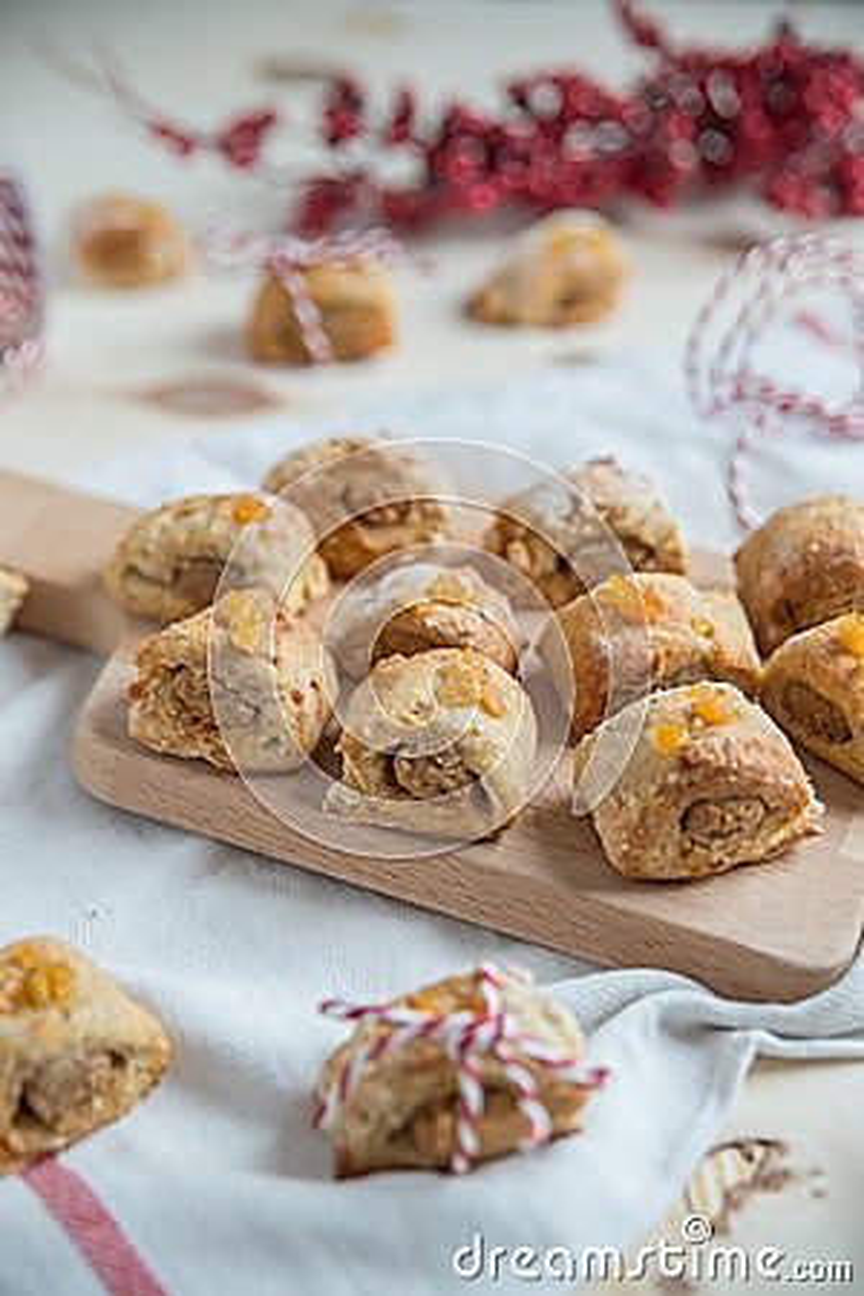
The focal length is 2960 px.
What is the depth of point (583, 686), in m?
0.606
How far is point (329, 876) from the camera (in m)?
0.593
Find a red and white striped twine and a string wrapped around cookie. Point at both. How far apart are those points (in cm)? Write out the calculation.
Red and white striped twine: pixel (465, 1061), depth ≈ 50.7 cm
String wrapped around cookie: pixel (453, 1075), depth ≈ 51.0 cm
Gap in the image plane ≈ 0.3 cm
Depth gap = 51.0 − 50.7 = 0.3 cm
Straight-line distance = √(gap in the image plane² + depth gap²) = √(0.3² + 0.3²) = 0.4 cm
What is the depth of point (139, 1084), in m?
0.535
